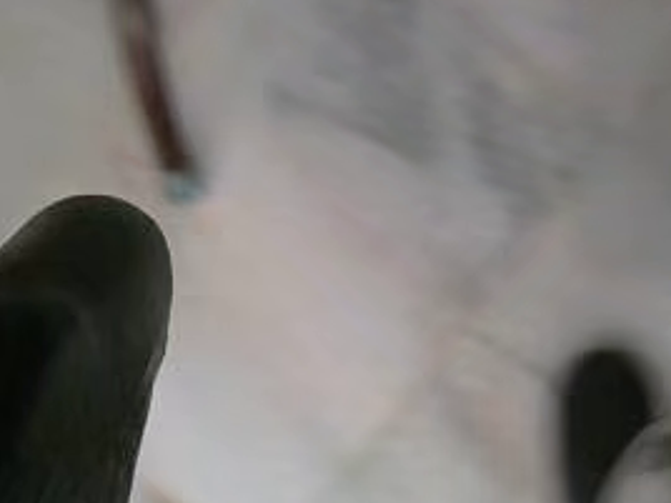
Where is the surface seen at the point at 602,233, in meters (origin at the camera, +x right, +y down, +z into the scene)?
(0.162, -0.011, 0.602)

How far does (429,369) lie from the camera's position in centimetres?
61.9

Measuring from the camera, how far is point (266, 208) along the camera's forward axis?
2.067 ft

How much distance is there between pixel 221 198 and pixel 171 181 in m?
0.034

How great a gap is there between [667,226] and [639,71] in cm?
9.6

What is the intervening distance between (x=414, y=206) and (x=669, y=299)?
0.541ft

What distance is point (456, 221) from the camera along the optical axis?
614 millimetres

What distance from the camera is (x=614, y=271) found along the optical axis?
60.1 centimetres

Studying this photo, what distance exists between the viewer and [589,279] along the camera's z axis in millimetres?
603

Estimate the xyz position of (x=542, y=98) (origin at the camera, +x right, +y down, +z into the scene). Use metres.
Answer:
(0.127, -0.094, 0.605)

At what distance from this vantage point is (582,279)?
60.4cm

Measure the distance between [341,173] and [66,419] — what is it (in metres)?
0.552

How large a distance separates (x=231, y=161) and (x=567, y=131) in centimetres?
20.8

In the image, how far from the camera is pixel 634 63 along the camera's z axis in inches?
23.47

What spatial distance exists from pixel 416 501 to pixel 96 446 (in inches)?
22.18

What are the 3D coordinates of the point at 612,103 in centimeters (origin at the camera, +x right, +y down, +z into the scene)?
(16.9, -9.0, 59.9)

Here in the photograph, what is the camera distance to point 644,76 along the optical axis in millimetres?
596

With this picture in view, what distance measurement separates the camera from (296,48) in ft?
2.049
